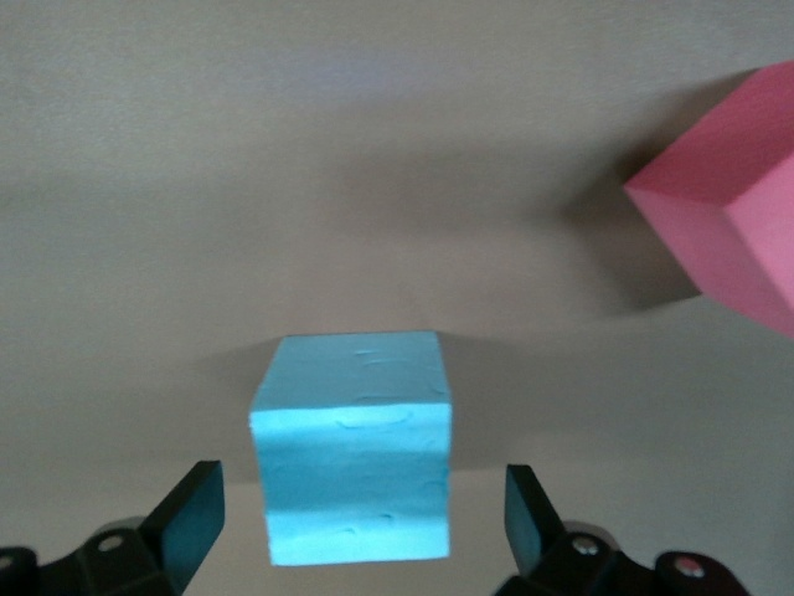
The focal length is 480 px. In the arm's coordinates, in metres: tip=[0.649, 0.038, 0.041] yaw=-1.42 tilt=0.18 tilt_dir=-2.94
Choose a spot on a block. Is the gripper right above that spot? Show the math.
Block: pixel (354, 447)
Spot straight below the gripper: (368, 474)
Error right in the picture ~ -0.003 m
Error up in the picture ~ 0.019 m
Picture right, in the arm's axes = (cos(yaw), sin(yaw)) = (cos(-1.42), sin(-1.42)) = (0.150, -0.989)
Picture up, in the arm's axes = (-sin(yaw), cos(yaw)) = (0.989, 0.150)
Move = error right * picture right + error up * picture up = -0.003 * (0.150, -0.989) + 0.019 * (0.989, 0.150) = (0.018, 0.006) m
Target = tip + move = (0.649, 0.038) + (0.018, 0.006) = (0.667, 0.044) m
Length of the move = sqrt(0.018**2 + 0.006**2) = 0.019 m
Lined up (within 0.02 m)? 0.019 < 0.02, so yes
